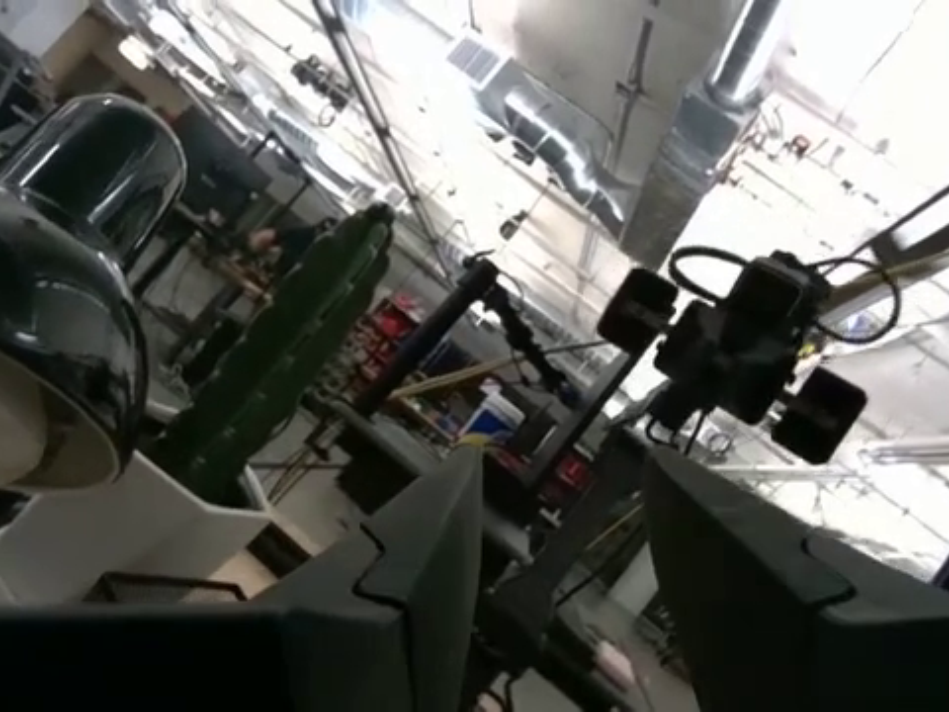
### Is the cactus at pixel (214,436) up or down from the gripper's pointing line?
down

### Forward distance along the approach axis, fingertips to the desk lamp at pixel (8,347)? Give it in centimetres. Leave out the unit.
7

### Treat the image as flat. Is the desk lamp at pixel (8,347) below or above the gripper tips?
above

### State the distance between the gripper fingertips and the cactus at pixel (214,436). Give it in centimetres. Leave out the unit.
38

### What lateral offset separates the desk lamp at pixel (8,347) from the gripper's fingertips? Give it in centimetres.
left by 15

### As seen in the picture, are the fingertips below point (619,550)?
no

